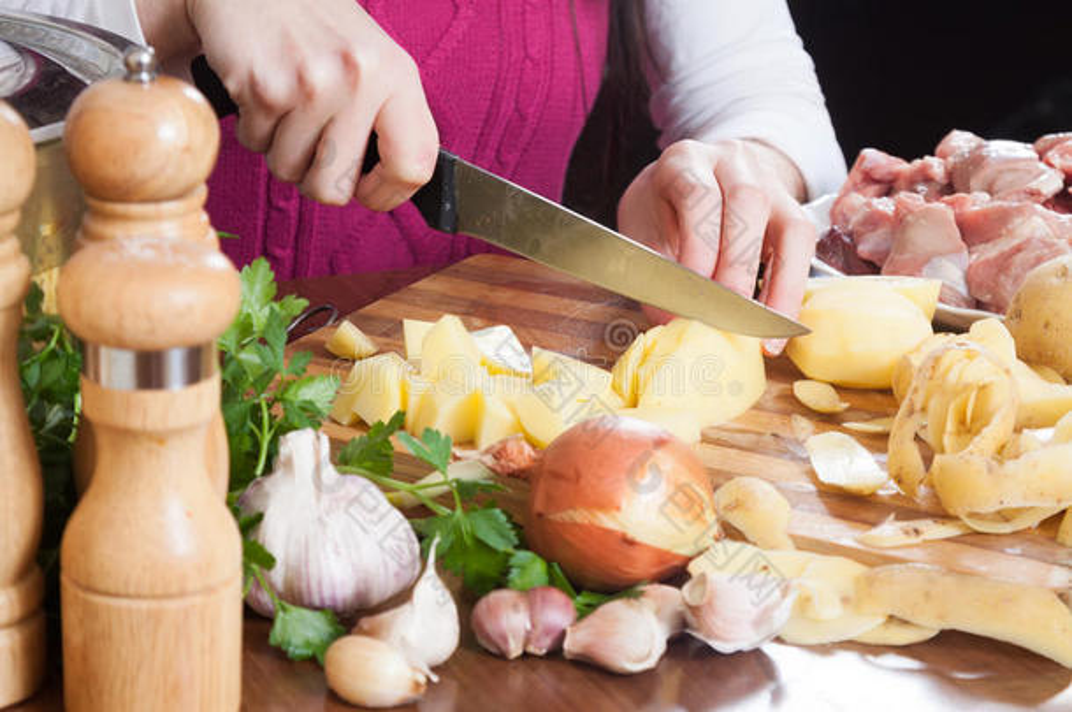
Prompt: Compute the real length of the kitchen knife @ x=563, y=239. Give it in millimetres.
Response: 316

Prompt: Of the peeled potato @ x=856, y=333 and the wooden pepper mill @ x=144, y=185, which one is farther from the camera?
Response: peeled potato

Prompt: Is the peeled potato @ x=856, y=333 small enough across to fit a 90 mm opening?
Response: Yes.

